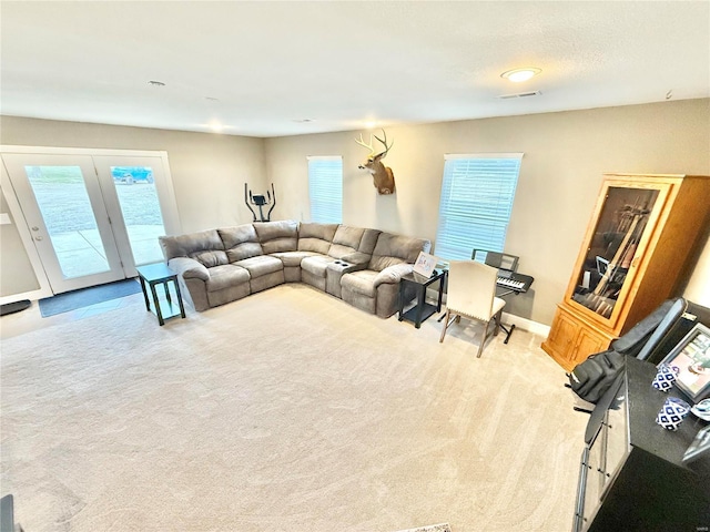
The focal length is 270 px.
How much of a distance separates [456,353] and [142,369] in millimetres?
3140

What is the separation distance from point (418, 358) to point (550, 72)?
2504mm

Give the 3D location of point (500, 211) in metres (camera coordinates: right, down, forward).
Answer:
(1.76, -0.66, 3.28)

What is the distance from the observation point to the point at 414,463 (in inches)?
70.8

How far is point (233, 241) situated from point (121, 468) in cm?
342

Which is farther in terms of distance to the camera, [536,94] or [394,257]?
[394,257]

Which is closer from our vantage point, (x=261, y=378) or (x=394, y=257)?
(x=261, y=378)

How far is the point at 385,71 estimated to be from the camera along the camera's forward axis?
177 cm

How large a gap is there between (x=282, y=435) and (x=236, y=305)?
2.35 meters

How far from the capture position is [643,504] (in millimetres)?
1186

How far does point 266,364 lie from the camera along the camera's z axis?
8.94 ft

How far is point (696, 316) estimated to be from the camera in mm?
1778

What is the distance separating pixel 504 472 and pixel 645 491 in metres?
0.74

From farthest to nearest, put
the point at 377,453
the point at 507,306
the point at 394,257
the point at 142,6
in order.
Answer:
the point at 394,257 → the point at 507,306 → the point at 377,453 → the point at 142,6

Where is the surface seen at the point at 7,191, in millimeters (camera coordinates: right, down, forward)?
(-4512, -972, 3523)

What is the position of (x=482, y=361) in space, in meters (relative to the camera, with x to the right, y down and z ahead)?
(1.29, 0.98, 2.77)

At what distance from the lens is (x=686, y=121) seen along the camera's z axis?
2.14 meters

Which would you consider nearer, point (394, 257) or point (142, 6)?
point (142, 6)

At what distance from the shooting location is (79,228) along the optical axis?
4.11 metres

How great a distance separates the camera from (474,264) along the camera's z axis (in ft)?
8.71

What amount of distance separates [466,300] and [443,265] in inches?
40.5

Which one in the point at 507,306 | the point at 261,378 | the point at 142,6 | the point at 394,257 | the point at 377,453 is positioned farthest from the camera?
the point at 394,257

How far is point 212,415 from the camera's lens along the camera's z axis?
7.06 feet
